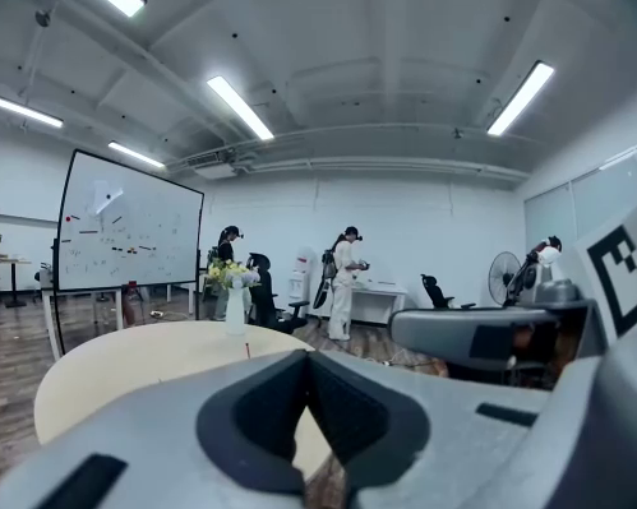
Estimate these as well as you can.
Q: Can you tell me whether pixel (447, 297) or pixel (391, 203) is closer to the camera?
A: Pixel (447, 297)
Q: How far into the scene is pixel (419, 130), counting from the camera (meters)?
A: 2.80 metres
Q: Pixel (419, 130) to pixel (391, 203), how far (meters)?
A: 1.39 metres
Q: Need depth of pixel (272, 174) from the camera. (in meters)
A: 3.78 metres
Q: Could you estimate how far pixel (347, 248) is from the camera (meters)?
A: 2.56 metres
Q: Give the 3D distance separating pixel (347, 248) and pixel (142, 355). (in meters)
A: 2.35 metres
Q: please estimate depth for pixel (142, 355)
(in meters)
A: 0.50 metres
